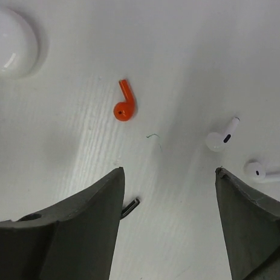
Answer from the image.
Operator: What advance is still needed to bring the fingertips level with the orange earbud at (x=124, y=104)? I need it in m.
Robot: 0.059 m
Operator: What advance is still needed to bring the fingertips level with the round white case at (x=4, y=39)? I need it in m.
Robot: 0.082 m
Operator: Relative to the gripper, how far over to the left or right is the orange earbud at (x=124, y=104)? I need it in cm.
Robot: Left: 3.5 cm
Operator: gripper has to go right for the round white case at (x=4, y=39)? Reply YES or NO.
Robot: NO
